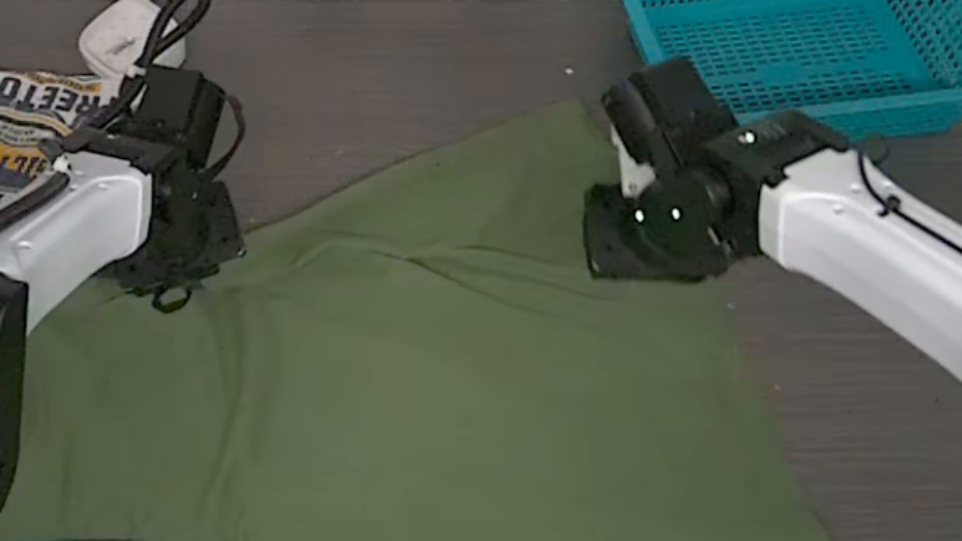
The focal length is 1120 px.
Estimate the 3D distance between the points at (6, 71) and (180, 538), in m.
0.504
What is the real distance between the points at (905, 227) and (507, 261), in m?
0.479
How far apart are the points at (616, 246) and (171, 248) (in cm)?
32.5
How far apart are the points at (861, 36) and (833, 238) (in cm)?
69.5
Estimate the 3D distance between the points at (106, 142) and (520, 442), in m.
0.432
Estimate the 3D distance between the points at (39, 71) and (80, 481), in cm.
42.9
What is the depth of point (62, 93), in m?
1.114
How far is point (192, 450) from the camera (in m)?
0.899
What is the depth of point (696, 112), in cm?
71.3
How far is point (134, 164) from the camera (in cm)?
69.2
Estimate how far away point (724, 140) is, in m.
0.649
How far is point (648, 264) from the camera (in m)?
0.807
